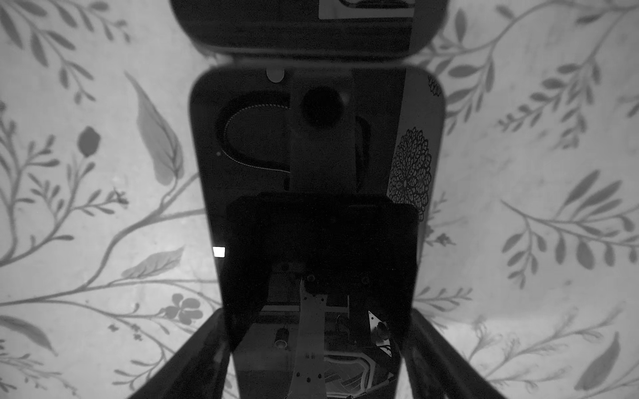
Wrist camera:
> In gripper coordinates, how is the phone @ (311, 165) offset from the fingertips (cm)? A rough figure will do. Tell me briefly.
Roughly 0 centimetres left, 6 centimetres up and 1 centimetre forward.
